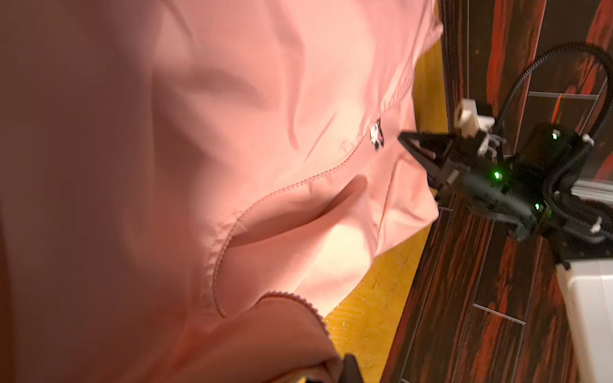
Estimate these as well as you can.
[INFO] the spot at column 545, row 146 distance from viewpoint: 33 cm
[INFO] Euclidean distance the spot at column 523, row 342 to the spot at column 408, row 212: 48 cm
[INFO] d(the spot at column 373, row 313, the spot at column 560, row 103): 53 cm
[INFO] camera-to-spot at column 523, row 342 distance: 59 cm
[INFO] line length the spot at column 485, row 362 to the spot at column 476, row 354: 2 cm
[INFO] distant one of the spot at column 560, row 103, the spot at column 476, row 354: the spot at column 476, row 354
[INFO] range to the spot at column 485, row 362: 61 cm
